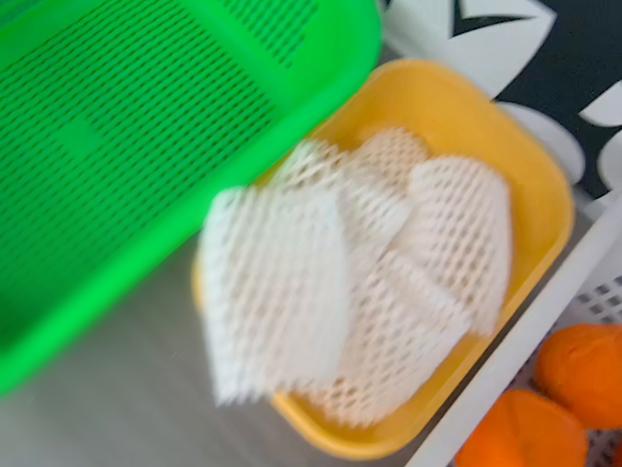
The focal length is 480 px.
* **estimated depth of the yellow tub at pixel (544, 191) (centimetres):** 36.0
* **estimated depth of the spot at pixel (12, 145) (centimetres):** 32.9
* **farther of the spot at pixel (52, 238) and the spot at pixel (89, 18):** spot at pixel (89, 18)
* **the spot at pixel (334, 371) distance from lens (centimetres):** 25.3
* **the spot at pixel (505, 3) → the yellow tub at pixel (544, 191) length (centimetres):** 15.1
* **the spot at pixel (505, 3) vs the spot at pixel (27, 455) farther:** spot at pixel (505, 3)
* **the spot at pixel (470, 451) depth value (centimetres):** 29.3
